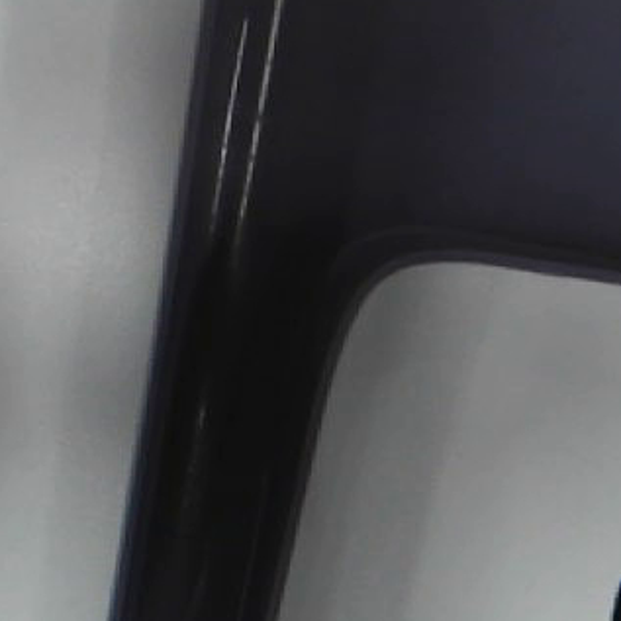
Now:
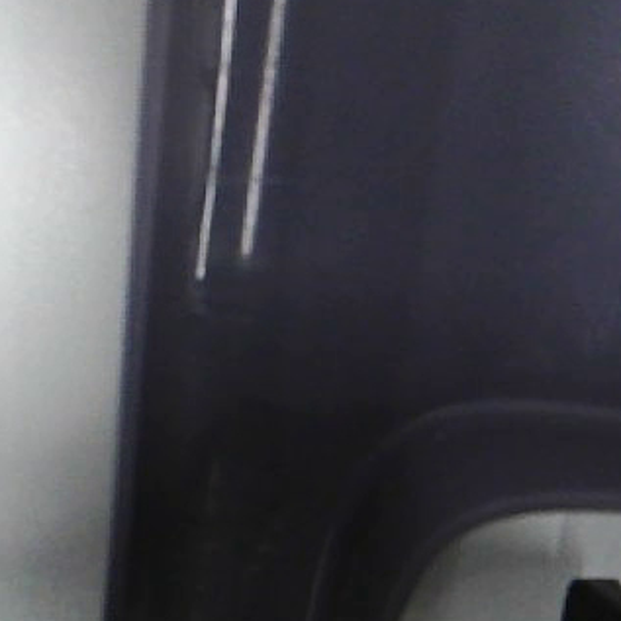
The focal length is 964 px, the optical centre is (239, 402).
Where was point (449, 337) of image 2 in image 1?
[388, 171]
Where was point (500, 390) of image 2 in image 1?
[421, 212]
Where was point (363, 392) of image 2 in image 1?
[329, 207]
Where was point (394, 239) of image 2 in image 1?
[355, 97]
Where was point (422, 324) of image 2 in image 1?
[370, 159]
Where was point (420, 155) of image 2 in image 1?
[373, 39]
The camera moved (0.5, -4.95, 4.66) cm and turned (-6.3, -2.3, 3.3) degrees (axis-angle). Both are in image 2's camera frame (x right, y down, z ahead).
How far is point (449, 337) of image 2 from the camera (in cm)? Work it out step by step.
Same point in image 1: (388, 171)
Lens distortion: small
Without the rotation = (388, 171) rotated by (6.3, 2.3, -3.3) degrees = (416, 44)
Disparity in y = 44 − 337 = -293 px
Pixels from centre = 44 − 402 = -358 px
Depth = (focal length × move down − pixels from centre × move ahead) / disparity = (964 × (-4.95) − (-358) × 4.66) / (-293) = (-4771.8 − (-1668.28)) / (-293) = -3103.52 / (-293) = 10.6 cm
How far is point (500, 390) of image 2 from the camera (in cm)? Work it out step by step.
Same point in image 1: (421, 212)
Lens distortion: small
Without the rotation = (421, 212) rotated by (6.3, 2.3, -3.3) degrees = (453, 85)
Disparity in y = 85 − 390 = -305 px
Pixels from centre = 85 − 402 = -317 px
Depth = (focal length × move down − pixels from centre × move ahead) / disparity = (964 × (-4.95) − (-317) × 4.66) / (-305) = (-4771.8 − (-1477.22)) / (-305) = -3294.58 / (-305) = 10.8 cm
